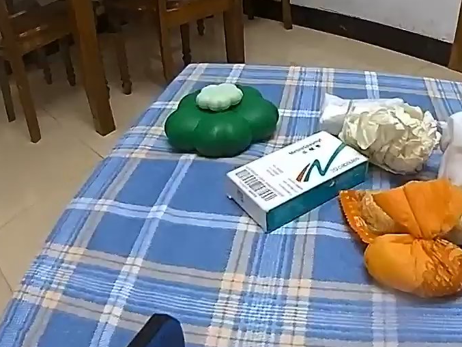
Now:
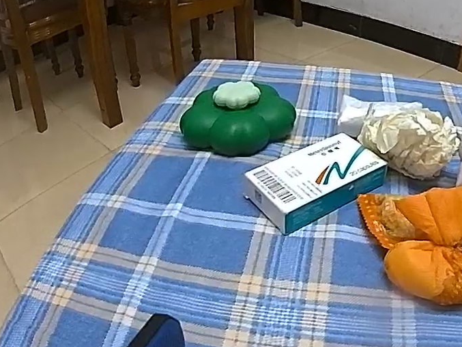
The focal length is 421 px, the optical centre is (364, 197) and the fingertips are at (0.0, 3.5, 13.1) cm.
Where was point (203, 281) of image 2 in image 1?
[187, 280]
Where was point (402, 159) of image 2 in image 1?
[383, 154]
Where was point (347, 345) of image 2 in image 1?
[329, 340]
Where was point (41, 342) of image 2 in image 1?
[32, 344]
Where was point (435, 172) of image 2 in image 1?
[416, 166]
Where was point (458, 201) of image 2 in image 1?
[437, 194]
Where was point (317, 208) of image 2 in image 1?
[298, 205]
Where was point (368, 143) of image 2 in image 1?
[348, 139]
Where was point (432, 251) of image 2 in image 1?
[411, 244]
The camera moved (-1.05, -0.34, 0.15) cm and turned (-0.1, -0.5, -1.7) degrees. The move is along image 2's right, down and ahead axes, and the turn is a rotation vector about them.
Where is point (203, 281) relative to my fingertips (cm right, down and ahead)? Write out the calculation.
Same point in image 1: (187, 280)
Lens distortion: too large to triangulate
Estimated depth ≈ 22.7 cm
Right of the camera ≈ -9.3 cm
Down from the camera ≈ 4.8 cm
Offset = (right, down, depth) - fingertips = (-9.3, 4.8, 22.7) - (0.0, 3.5, 13.1) = (-9.3, 1.3, 9.6) cm
Between the fingers? no
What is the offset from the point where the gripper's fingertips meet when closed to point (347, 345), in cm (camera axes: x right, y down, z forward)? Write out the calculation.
Same point in image 1: (329, 340)
Lens distortion: too large to triangulate
Estimated depth ≈ 20.6 cm
Right of the camera ≈ -0.8 cm
Down from the camera ≈ 7.6 cm
Offset = (right, down, depth) - fingertips = (-0.8, 7.6, 20.6) - (0.0, 3.5, 13.1) = (-0.8, 4.1, 7.5) cm
Between the fingers? no
